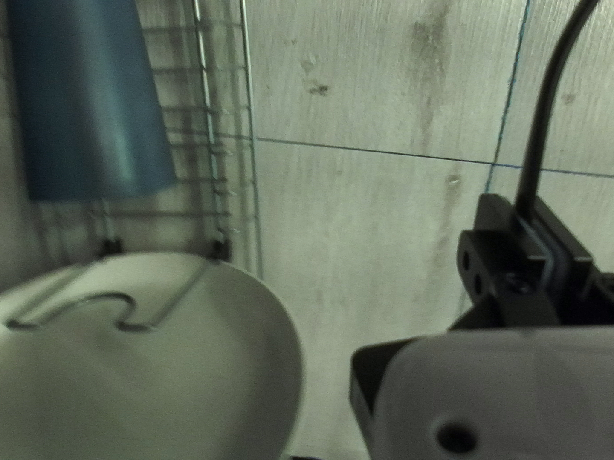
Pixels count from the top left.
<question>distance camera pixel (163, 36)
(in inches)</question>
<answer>It's about 13in away.</answer>
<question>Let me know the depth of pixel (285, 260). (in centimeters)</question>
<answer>It's roughly 37cm from the lens.</answer>
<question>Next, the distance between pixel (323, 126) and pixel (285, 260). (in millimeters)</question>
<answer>About 111mm, straight-line.</answer>
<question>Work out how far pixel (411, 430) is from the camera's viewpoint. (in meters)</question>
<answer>I'd estimate 0.07m.</answer>
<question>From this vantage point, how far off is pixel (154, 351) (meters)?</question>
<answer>Close to 0.33m.</answer>
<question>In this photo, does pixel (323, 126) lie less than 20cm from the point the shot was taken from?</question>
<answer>No</answer>
